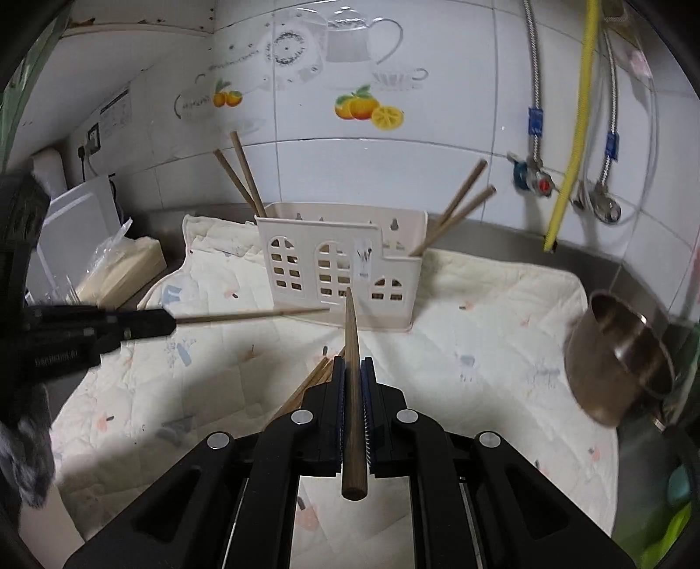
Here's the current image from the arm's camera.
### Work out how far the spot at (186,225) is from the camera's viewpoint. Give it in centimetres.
I'd estimate 44.4 centimetres.

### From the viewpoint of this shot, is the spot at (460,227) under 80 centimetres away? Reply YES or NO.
YES

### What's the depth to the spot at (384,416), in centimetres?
8.1 centimetres.

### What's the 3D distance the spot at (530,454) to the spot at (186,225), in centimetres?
Just about 63.3 centimetres.

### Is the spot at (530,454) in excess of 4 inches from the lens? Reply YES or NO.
YES

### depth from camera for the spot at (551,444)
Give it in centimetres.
About 19.1 centimetres.

